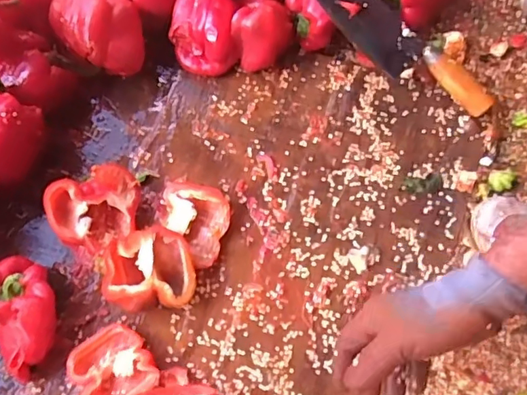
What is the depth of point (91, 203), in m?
0.546
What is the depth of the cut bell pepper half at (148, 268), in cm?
56.5
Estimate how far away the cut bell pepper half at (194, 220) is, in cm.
58.9
